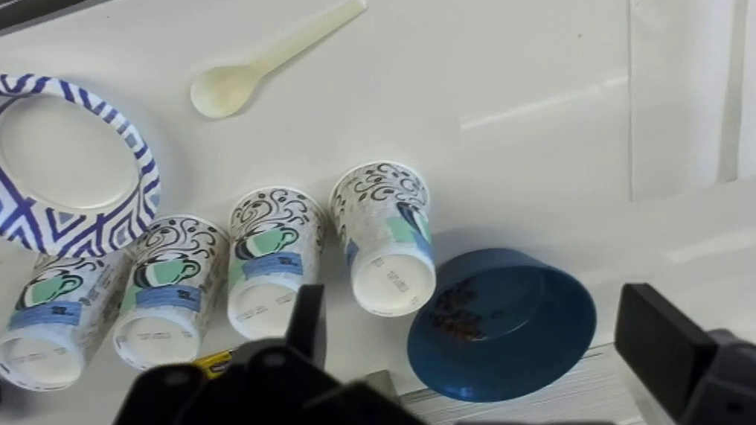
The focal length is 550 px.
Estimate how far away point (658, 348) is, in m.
0.137
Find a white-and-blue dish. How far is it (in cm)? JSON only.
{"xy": [59, 231], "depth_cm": 45.0}
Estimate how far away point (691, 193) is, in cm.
51.4
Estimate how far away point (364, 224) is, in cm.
40.2
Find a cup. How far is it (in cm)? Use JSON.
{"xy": [380, 191], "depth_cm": 42.6}
